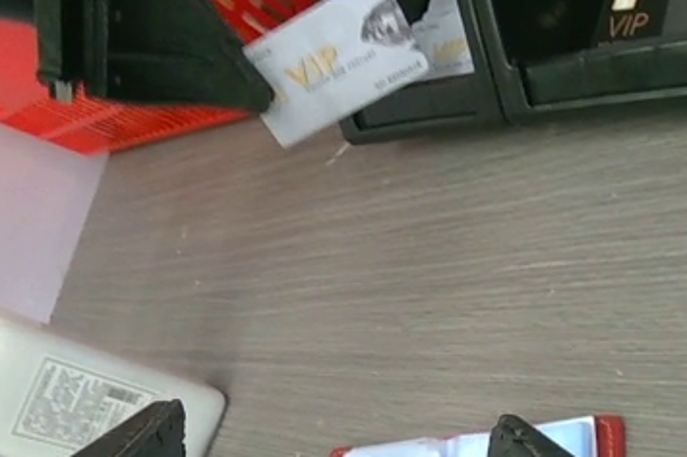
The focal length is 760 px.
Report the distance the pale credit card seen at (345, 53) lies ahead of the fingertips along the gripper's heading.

It's 0.247 m.

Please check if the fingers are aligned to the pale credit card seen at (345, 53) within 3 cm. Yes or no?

No

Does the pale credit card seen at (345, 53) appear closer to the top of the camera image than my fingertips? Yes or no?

Yes.

